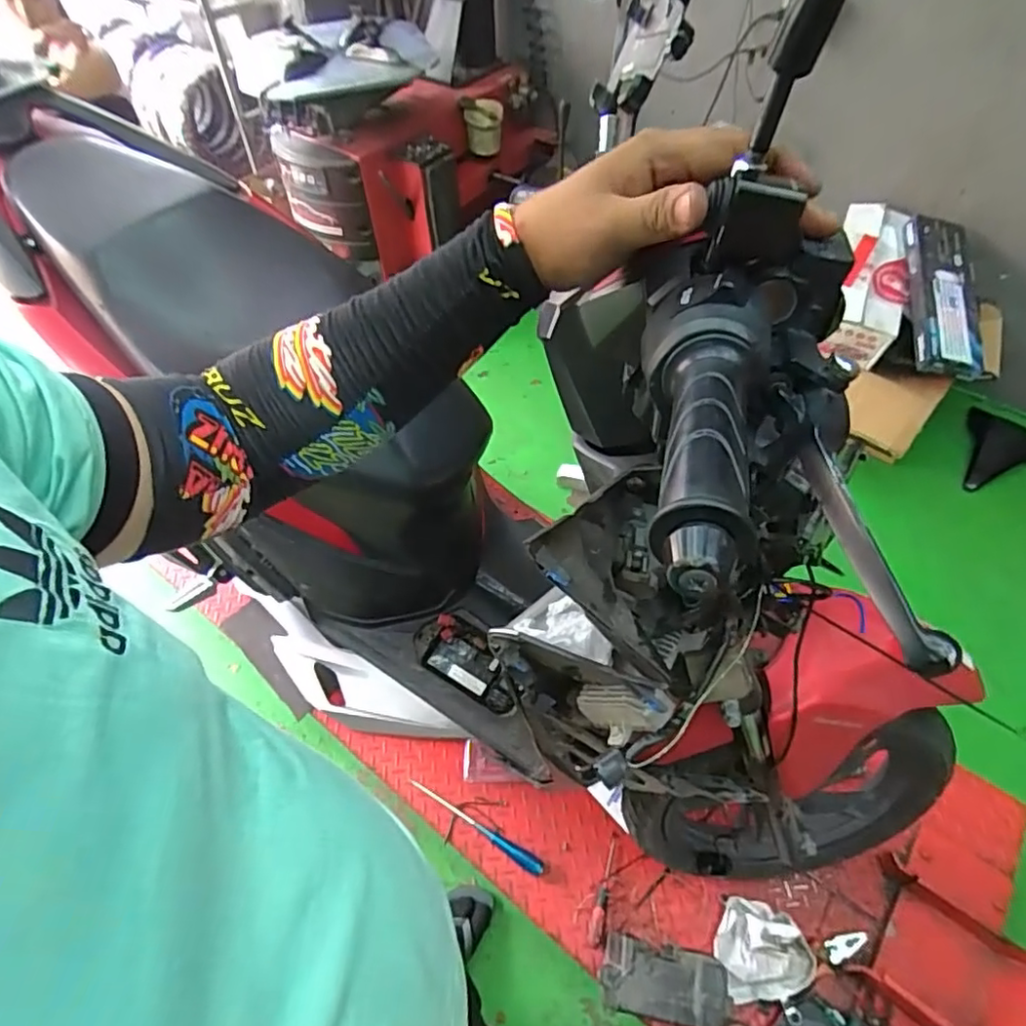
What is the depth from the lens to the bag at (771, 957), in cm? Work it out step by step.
Edge pixels: (739, 896), (739, 1005)
Real size across the line of sight ≈ 17.6 cm
Size in the image = 1005 − 896 = 109 px
Focal length ≈ 610 px
Distance = focal length × real size / size in the image = 610 × 17.6 / 109 = 98.5 cm
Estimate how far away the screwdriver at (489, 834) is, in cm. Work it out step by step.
Edge pixels: (410, 782), (545, 872)
Real size across the line of sight ≈ 30.2 cm
Size in the image = √((545 − 410)² + (872 − 782)²) = 162 px
Distance = focal length × real size / size in the image = 610 × 30.2 / 162 = 113.7 cm
